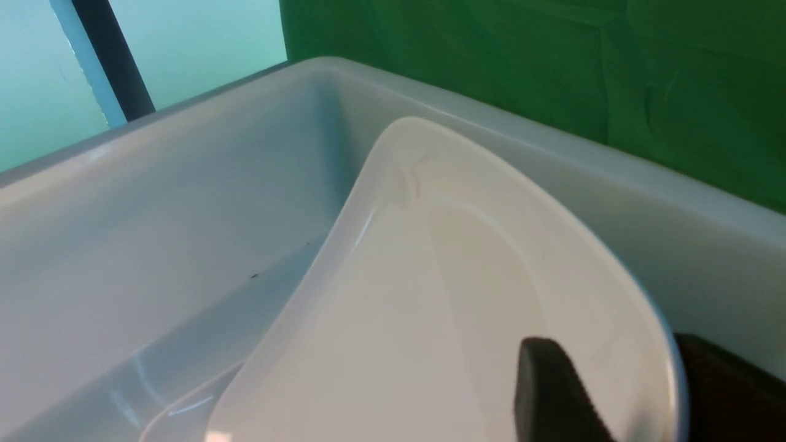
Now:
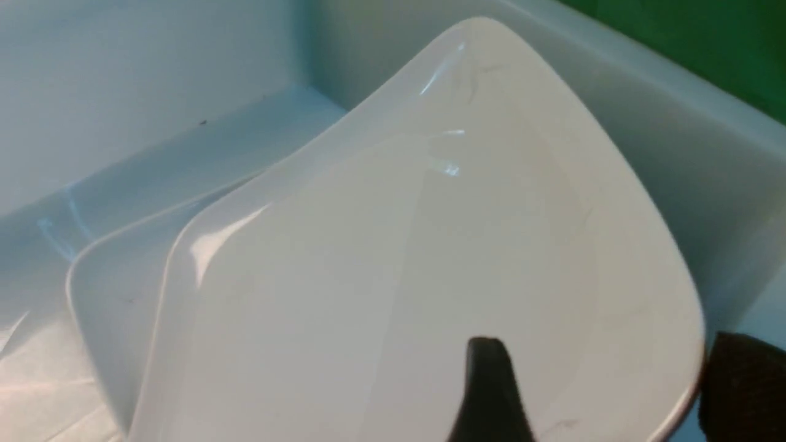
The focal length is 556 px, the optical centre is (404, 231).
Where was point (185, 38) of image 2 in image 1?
[235, 205]
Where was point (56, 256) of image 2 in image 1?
[127, 423]
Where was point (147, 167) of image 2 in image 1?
[206, 324]
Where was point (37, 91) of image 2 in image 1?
[108, 272]
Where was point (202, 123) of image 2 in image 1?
[253, 275]
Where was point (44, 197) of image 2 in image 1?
[114, 366]
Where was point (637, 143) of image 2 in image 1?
[664, 256]
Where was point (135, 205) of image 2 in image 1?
[197, 364]
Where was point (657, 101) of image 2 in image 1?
[675, 217]
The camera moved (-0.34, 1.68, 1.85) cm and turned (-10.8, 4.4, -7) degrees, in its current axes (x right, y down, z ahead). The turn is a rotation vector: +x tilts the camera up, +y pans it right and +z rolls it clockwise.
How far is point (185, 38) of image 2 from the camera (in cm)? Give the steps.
Match in image 1: (235, 205)
Lens distortion: small
With the camera's turn undone = (235, 205) rotated by (10.8, -4.4, 7) degrees = (192, 71)
Parallax in y = 71 - 38 = 33 px
Pixels from centre = 71 - 231 = -160 px
Depth = (focal length · move down - pixels from centre · move ahead) / parallax = (556 · 1.68 - (-160) · 1.85) / 33 = (934.08 - (-296)) / 33 = 1230.08 / 33 = 37.3 cm
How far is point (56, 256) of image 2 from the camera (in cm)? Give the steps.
Match in image 1: (127, 423)
Lens distortion: small
With the camera's turn undone = (127, 423) rotated by (10.8, -4.4, 7) degrees = (69, 280)
Parallax in y = 280 - 256 = 24 px
Pixels from centre = 280 - 231 = 49 px
Depth = (focal length · move down - pixels from centre · move ahead) / parallax = (556 · 1.68 - 49 · 1.85) / 24 = (934.08 - 90.65) / 24 = 843.43 / 24 = 35.1 cm
